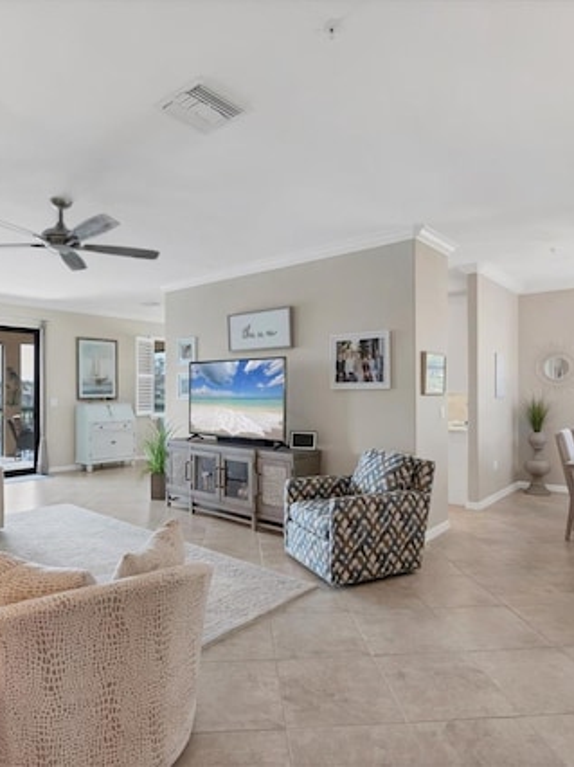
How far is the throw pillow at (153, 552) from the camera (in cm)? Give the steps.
Edge pixels: (116, 568), (185, 550)
Actual size ≈ 24.5 cm
Size in the image = √((185 - 116)² + (568 - 550)²) = 71 px
Focal length ≈ 500 px
Depth = focal length × actual size / size in the image = 500 × 24.5 / 71 = 172.5 cm
